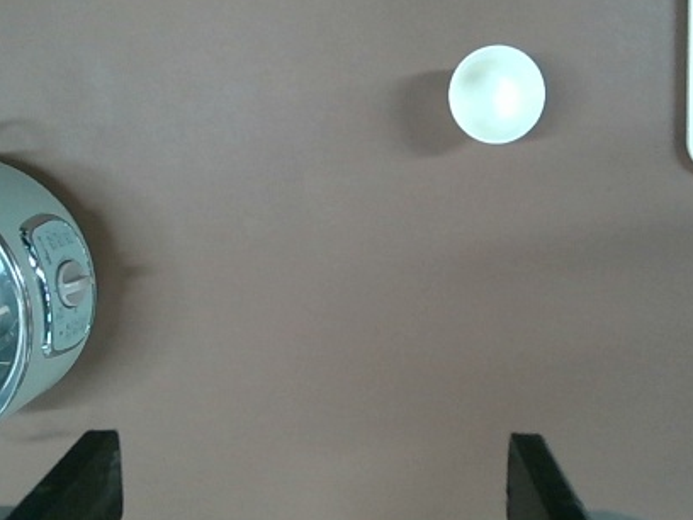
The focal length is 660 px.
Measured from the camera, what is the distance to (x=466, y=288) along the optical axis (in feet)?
2.08

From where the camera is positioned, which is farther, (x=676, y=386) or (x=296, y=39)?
(x=676, y=386)

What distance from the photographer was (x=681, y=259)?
61.6cm

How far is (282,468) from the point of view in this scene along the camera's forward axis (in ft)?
2.25

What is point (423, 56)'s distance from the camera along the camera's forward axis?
0.60m

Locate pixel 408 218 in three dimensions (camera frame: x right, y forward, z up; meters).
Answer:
(0.059, 0.626, 0.040)

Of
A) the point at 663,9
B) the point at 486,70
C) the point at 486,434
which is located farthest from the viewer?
the point at 486,434

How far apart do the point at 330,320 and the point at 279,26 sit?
11.16 inches

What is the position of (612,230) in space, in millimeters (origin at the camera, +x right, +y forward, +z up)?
(251, 616, 28)

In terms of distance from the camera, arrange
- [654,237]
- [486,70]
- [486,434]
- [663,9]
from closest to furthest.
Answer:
[486,70] → [663,9] → [654,237] → [486,434]

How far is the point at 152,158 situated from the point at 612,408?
0.51 meters

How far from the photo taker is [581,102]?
0.59 metres

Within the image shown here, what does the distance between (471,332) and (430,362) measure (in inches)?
1.97

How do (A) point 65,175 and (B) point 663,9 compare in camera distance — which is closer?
(B) point 663,9

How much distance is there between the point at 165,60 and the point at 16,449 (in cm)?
43.3

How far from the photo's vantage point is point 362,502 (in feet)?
2.25

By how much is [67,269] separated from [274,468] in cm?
28.7

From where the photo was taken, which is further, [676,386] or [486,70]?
[676,386]

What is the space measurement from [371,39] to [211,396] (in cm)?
38.4

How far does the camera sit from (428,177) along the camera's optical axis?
2.025 feet

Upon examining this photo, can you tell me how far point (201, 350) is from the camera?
2.185ft

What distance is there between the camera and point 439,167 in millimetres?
615

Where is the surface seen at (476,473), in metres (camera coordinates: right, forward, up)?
(0.131, 0.672, -0.213)
